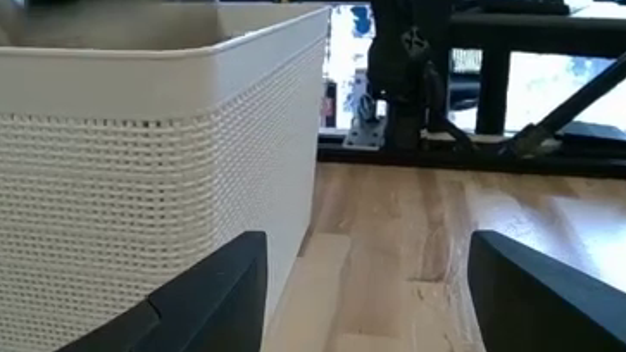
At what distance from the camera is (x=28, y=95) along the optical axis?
20.1cm

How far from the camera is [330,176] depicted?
69.9 cm

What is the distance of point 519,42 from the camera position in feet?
3.02

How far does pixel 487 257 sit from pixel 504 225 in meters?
0.50

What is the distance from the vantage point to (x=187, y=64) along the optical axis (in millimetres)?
193

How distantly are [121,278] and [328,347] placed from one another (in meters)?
0.20

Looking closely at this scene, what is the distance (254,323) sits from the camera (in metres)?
0.10

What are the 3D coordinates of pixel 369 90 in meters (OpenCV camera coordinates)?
(0.077, -0.117, 0.763)

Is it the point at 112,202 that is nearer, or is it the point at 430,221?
the point at 112,202

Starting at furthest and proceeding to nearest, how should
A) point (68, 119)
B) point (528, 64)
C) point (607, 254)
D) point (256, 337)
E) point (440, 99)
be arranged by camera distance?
1. point (528, 64)
2. point (440, 99)
3. point (607, 254)
4. point (68, 119)
5. point (256, 337)

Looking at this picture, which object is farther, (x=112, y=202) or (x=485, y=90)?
(x=485, y=90)

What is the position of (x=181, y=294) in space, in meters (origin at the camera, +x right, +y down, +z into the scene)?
(-0.018, 0.016, 0.077)

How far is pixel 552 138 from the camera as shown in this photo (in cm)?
77.9

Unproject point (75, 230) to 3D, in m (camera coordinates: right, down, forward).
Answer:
(-0.096, 0.022, 0.223)

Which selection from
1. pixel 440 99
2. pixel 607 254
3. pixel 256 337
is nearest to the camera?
pixel 256 337

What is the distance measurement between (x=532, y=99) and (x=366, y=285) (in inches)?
31.68

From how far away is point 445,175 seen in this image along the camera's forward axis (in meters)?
0.71

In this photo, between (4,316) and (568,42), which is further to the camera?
(568,42)

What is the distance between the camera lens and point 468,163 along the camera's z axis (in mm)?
724

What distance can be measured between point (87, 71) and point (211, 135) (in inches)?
1.95

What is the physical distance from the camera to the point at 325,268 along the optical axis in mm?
487

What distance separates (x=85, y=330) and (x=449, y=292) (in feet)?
0.97
